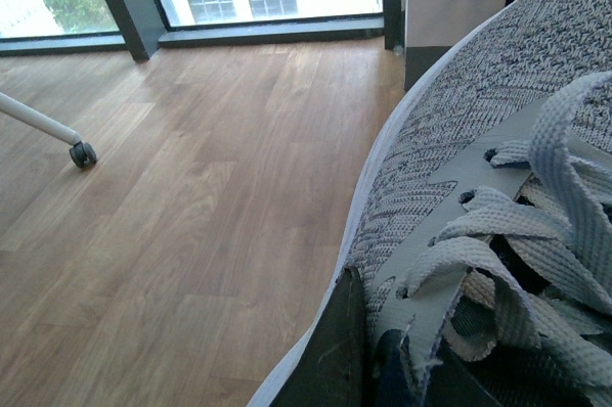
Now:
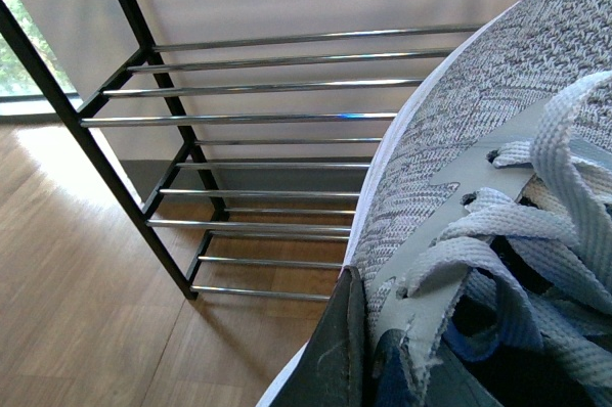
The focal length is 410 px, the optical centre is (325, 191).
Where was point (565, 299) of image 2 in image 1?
on the gripper
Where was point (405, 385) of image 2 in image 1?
on the gripper
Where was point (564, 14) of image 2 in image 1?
moved
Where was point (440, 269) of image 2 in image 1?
on the gripper
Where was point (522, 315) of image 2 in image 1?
on the gripper
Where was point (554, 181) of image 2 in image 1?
on the gripper
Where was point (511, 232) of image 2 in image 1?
on the gripper
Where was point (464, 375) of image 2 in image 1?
on the gripper
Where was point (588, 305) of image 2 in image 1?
on the gripper
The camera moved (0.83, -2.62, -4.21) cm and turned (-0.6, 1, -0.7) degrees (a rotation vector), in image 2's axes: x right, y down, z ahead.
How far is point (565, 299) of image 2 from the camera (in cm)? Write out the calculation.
Match in image 1: it moves with the camera, so can't triangulate
Estimated depth ≈ 8.1 cm
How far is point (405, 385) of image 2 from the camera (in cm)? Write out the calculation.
Match in image 1: it moves with the camera, so can't triangulate
Estimated depth ≈ 6.5 cm
